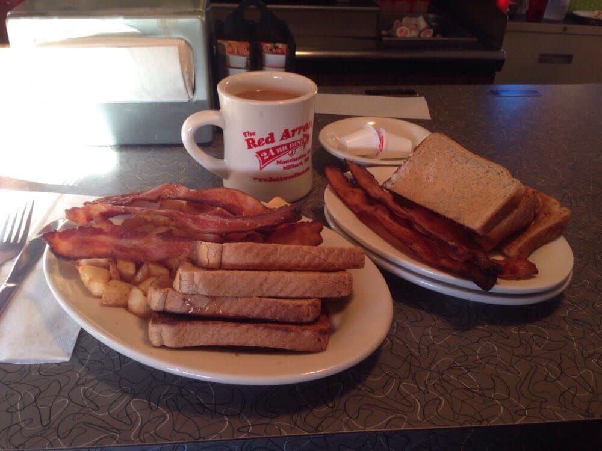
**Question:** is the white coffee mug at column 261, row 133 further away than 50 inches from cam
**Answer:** no

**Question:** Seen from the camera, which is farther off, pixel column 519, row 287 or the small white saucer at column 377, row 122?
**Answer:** That's the small white saucer at column 377, row 122.

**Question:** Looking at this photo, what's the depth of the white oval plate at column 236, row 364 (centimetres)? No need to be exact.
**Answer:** Roughly 43 centimetres from the viewpoint.

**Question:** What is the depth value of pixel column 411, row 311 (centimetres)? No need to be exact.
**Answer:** 52 centimetres from the camera.

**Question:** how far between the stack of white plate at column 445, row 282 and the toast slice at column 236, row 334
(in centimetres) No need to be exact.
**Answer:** Straight line: 16 centimetres.

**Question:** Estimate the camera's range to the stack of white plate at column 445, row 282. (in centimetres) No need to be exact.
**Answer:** Estimated at 51 centimetres.

